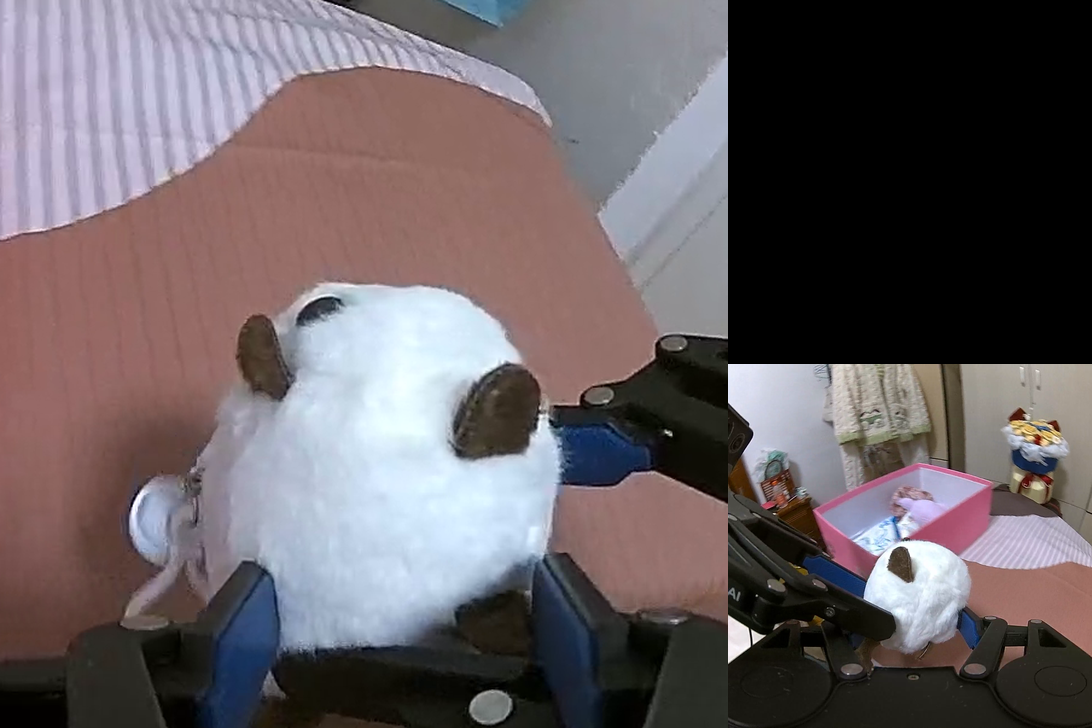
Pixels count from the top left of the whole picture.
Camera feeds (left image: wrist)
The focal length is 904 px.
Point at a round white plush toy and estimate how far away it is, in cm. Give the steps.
Location: (391, 458)
Opposite edges: (339, 648), (361, 284)
Size in the image = sqrt((361 - 339)^2 + (648 - 284)^2) = 365 px
Physical size ≈ 6.9 cm
Depth = focal length * physical size / size in the image = 904 * 6.9 / 365 = 17.1 cm
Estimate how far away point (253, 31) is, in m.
0.520
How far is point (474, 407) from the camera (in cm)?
15.6
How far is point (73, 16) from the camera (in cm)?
44.6
